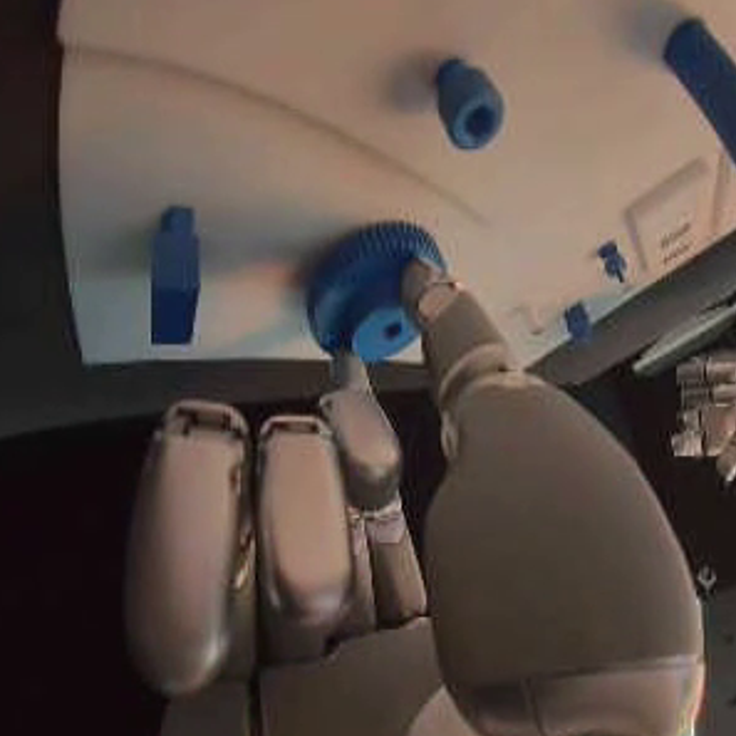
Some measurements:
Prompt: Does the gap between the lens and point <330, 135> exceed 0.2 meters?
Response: no

